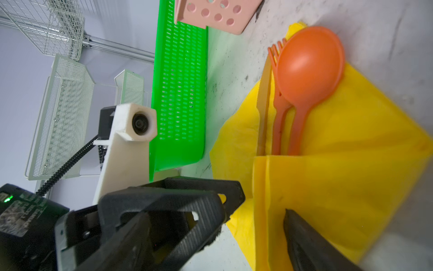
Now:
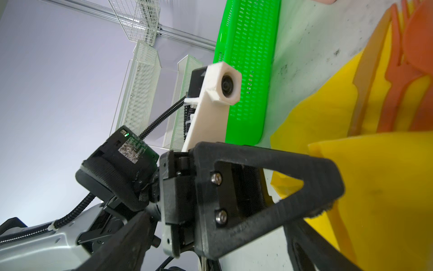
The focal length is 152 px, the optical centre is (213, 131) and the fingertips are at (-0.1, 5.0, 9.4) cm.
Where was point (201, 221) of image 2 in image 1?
out of view
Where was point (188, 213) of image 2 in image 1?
out of view
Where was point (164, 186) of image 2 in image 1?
[63, 259]
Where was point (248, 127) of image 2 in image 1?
[189, 146]
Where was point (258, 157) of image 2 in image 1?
[162, 200]
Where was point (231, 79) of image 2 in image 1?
[145, 117]
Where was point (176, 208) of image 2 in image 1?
out of view
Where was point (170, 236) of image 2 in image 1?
out of view
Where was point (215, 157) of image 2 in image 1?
[120, 209]
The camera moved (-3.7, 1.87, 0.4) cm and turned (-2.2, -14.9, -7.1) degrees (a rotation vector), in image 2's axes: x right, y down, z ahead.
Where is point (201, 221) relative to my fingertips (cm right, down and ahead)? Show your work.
Match in image 1: out of view, so can't triangulate
Depth by eye ~ 9.2 cm
Right of the camera ~ -0.7 cm
Down from the camera ~ 5.1 cm
From the fingertips = (right, down, depth) - fingertips = (-0.7, 5.1, 9.2) - (-0.1, 5.0, 9.4) = (-0.6, 0.1, -0.2) cm
Would closing now pinch that exact spot? yes
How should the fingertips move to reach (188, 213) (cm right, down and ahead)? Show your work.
Match in image 1: out of view, so can't triangulate
Depth by eye ~ 9.8 cm
Right of the camera ~ -1.6 cm
Down from the camera ~ 5.0 cm
From the fingertips = (right, down, depth) - fingertips = (-1.6, 5.0, 9.8) - (-0.1, 5.0, 9.4) = (-1.5, 0.0, 0.4) cm
Would closing now pinch that exact spot? yes
